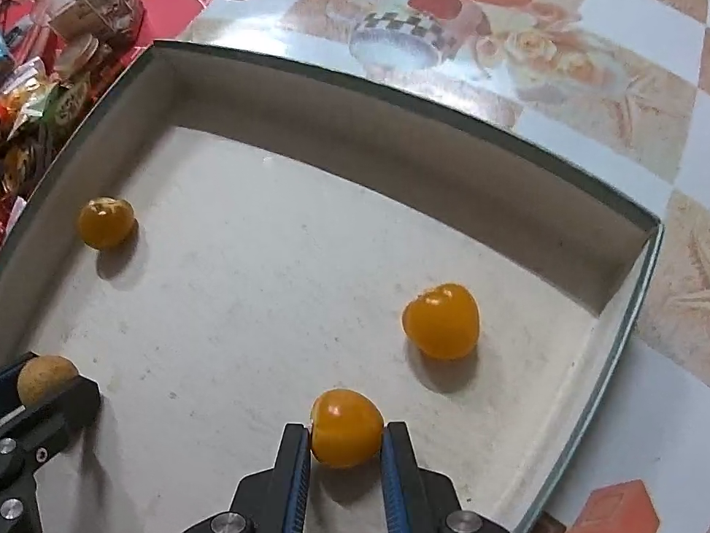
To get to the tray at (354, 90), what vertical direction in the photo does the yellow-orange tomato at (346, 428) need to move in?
Up

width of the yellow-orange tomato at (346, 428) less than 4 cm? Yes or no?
Yes

